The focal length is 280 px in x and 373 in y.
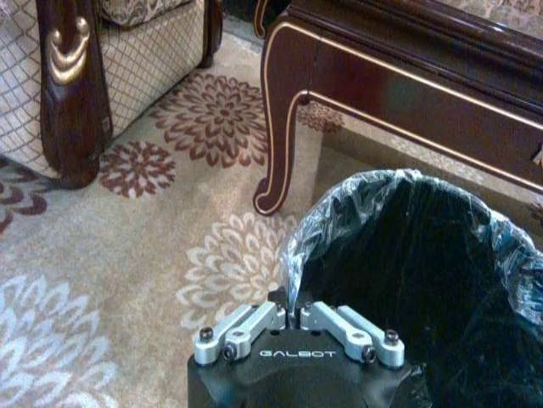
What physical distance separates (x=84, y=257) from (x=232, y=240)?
34.8 cm

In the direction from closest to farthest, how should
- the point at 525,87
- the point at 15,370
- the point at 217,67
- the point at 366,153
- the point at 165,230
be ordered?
1. the point at 15,370
2. the point at 525,87
3. the point at 165,230
4. the point at 366,153
5. the point at 217,67

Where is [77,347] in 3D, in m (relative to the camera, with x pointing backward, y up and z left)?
(-0.516, -0.203, 0.375)

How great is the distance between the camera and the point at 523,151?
593 mm

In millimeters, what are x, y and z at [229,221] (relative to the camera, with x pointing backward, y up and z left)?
(-796, -36, 133)

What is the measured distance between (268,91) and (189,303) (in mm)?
415

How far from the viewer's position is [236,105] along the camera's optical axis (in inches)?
47.45

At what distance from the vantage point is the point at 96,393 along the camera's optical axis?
1.572 ft

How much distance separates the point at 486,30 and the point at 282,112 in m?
0.411

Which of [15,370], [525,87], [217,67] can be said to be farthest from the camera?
[217,67]

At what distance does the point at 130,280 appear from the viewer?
62.0 centimetres

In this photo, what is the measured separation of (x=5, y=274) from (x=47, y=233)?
0.098 m

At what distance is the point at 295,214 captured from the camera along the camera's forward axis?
876 mm

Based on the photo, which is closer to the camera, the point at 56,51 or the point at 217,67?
the point at 56,51

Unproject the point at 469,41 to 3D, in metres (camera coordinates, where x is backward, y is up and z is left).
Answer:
(-0.511, 0.227, -0.361)

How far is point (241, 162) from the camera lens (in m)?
0.972

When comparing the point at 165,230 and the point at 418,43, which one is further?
the point at 165,230

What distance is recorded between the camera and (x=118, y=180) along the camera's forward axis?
0.792 metres

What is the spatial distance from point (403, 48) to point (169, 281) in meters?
0.636

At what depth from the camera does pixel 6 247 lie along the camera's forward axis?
59.8 centimetres

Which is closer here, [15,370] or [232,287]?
[15,370]

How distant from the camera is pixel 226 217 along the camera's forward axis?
80.4 cm

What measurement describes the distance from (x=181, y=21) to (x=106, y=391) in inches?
36.29
